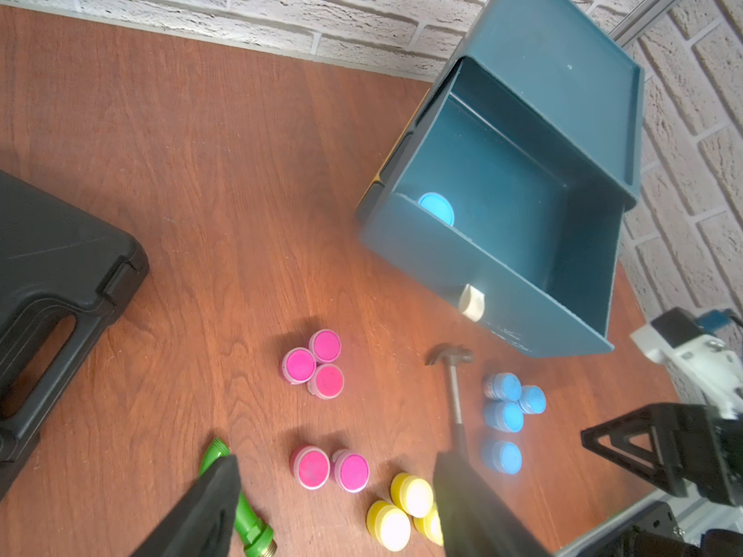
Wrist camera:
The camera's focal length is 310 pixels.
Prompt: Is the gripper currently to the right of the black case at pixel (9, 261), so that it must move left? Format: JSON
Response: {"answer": true}

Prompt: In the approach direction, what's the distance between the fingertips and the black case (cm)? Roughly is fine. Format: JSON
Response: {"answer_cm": 16}

